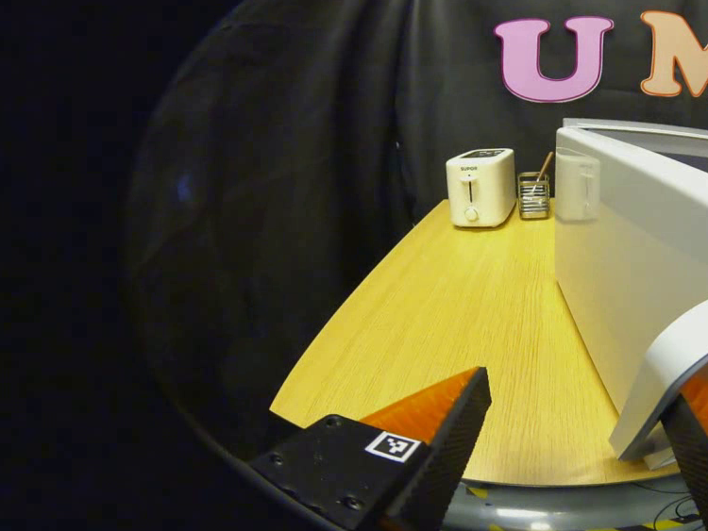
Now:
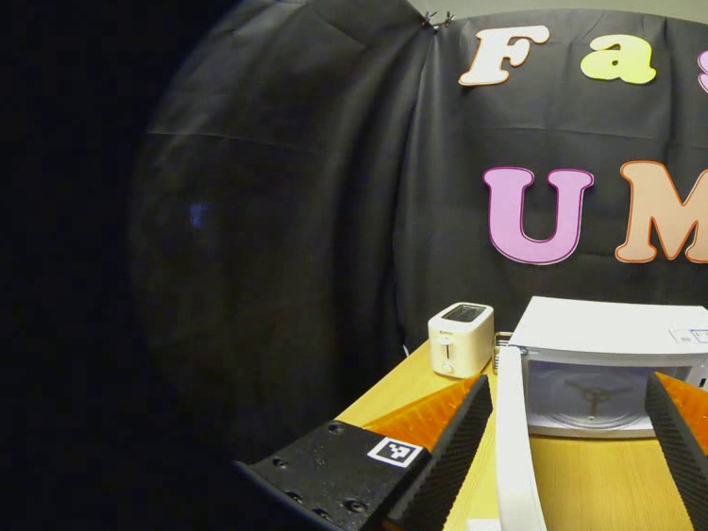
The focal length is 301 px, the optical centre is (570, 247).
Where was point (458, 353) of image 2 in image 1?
[483, 192]
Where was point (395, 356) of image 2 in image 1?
[405, 233]
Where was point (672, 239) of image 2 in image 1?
[696, 78]
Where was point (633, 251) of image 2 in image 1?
[659, 85]
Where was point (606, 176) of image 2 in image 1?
[625, 25]
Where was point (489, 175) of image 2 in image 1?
[500, 28]
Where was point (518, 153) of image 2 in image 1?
[531, 10]
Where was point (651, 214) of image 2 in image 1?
[674, 54]
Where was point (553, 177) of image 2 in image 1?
[571, 23]
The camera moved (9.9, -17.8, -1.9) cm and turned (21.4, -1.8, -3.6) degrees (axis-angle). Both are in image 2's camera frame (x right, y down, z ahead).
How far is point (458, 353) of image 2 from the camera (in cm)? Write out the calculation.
In image 1: (483, 192)
Lens distortion: too large to triangulate
Depth by eye ≈ 59.0 cm
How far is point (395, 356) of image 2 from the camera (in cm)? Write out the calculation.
In image 1: (405, 233)
Lens distortion: too large to triangulate
Depth by eye ≈ 80.0 cm
